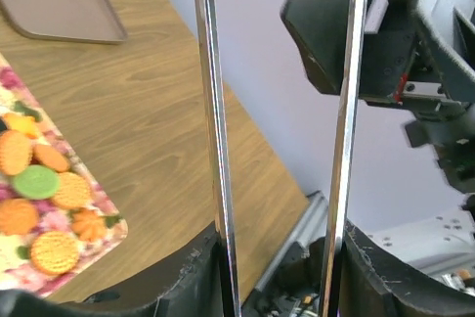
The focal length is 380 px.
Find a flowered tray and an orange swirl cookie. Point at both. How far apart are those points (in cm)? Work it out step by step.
Flowered tray: pixel (2, 263), depth ~ 37.7 cm
Orange swirl cookie: pixel (54, 254), depth ~ 40.7 cm
Difference in the image plane ~ 3.4 cm
Depth difference = 40.7 - 37.7 = 3.0 cm
Total distance = sqrt(difference in the image plane**2 + depth difference**2) = sqrt(3.4**2 + 3.0**2) = 4.5 cm
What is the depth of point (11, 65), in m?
0.481
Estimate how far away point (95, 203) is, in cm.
48.2
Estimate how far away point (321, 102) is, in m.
0.846
